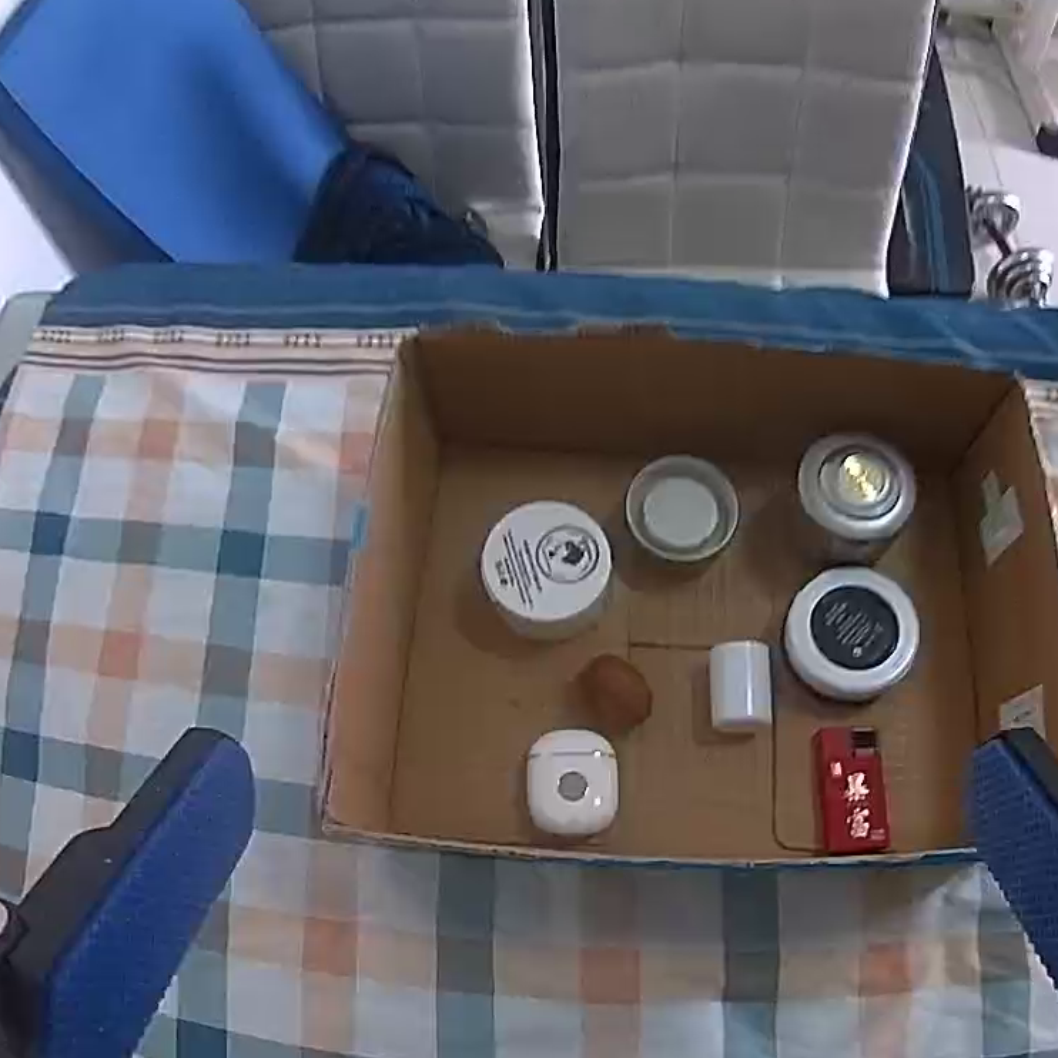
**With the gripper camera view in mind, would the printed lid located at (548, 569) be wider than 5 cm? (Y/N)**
Y

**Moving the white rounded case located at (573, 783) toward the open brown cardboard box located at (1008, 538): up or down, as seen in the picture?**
up

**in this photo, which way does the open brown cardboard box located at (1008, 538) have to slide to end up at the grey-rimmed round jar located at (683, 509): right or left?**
left

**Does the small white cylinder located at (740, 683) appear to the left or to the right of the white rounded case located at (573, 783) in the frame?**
right

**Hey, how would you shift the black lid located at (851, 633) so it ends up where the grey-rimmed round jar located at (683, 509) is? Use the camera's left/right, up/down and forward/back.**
8.7 cm to the left, 6.5 cm up, 4.2 cm forward

